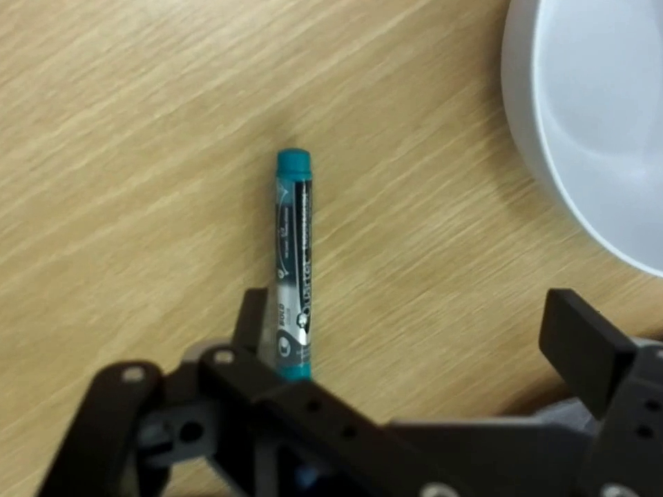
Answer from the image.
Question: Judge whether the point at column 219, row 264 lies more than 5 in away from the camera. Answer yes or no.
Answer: Yes.

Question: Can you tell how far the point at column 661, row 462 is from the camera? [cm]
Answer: 7.8 cm.

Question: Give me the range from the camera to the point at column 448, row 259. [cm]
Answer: 24.1 cm.

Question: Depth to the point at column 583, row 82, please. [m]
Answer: 0.214 m.

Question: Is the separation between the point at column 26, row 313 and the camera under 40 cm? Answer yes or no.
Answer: Yes.

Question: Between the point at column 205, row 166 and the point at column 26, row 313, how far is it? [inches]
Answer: 4.0 in.

